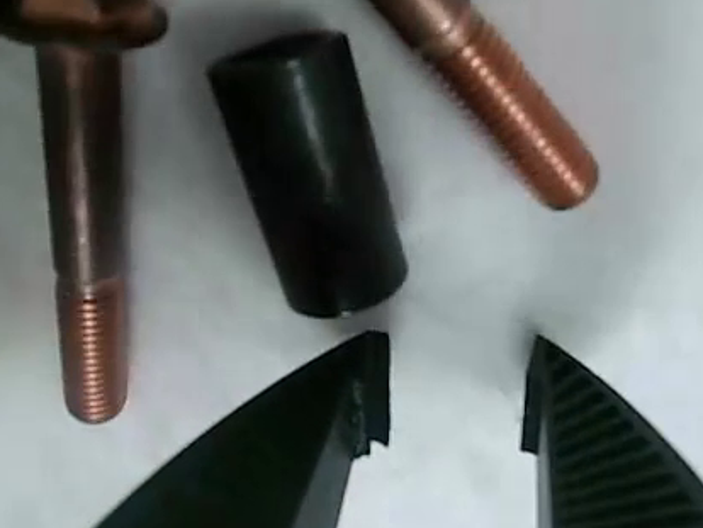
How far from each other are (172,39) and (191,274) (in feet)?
0.116

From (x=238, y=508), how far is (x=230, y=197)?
0.044 meters

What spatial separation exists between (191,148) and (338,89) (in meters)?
0.027

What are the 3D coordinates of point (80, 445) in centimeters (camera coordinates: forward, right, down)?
(14.2, -4.7, 3.2)

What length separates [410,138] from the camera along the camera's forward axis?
0.106 meters

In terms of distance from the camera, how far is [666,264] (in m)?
0.108

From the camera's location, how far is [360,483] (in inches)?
5.37

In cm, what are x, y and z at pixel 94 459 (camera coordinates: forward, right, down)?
(14.3, -4.5, 3.5)

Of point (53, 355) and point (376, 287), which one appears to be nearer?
point (376, 287)

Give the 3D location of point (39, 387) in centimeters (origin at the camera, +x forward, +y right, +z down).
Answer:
(13.7, -5.2, 2.1)

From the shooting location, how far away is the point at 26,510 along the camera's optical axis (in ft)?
0.496

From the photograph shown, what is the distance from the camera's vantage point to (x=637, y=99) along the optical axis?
9.8 centimetres

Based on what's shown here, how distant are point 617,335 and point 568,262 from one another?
0.59 inches

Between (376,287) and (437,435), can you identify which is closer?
(376,287)

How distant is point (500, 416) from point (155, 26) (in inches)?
3.08

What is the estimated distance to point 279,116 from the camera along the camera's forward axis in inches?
3.78

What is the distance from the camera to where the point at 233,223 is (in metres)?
0.116

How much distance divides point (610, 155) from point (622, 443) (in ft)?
0.128

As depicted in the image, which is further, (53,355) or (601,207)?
(53,355)

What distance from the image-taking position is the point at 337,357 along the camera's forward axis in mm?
123

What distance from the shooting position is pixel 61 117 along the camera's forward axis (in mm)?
102
